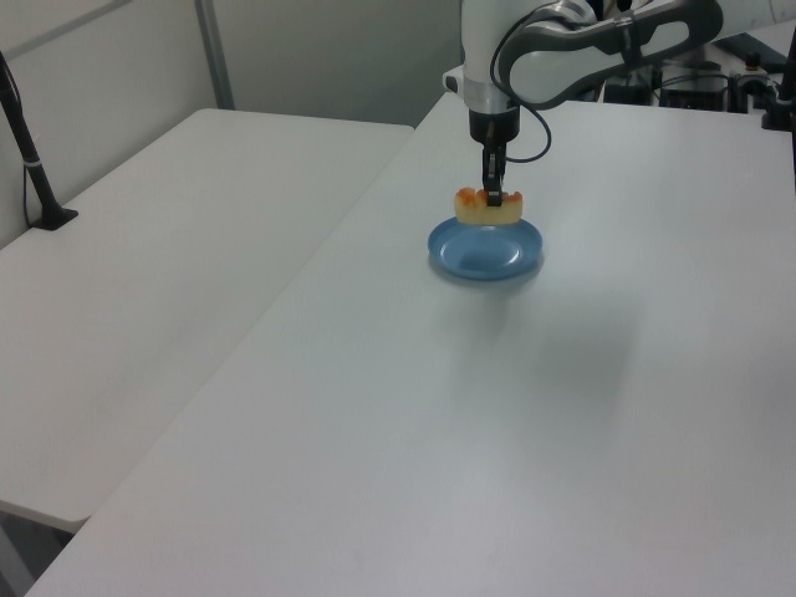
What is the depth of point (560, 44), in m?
0.897
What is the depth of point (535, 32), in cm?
91.9
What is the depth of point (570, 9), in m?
0.965
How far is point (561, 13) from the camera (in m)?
0.954
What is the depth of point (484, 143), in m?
1.118
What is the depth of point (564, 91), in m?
0.927
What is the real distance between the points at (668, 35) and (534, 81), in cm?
15.8
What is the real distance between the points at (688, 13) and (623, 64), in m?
0.086
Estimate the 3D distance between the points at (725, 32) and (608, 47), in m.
0.130
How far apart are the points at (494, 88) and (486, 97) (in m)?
0.017
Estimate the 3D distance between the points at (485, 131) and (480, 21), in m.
0.165
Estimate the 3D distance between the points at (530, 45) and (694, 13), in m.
0.184
